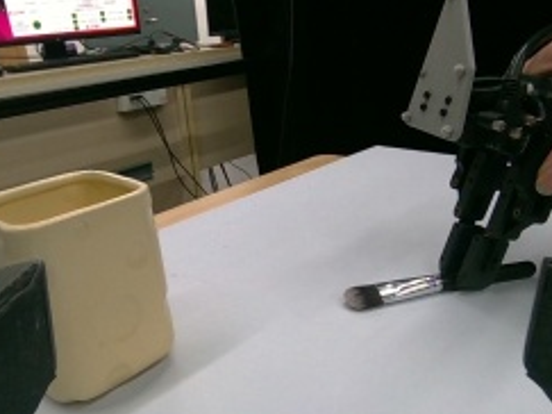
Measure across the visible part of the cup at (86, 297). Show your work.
Actual span ≈ 13.2 cm
Opposite edges: (51, 178), (113, 387)
Apparent span = sqrt((113 - 51)^2 + (387 - 178)^2) = 218 px
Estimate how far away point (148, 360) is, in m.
0.30
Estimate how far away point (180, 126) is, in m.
1.78
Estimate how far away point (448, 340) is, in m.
0.30
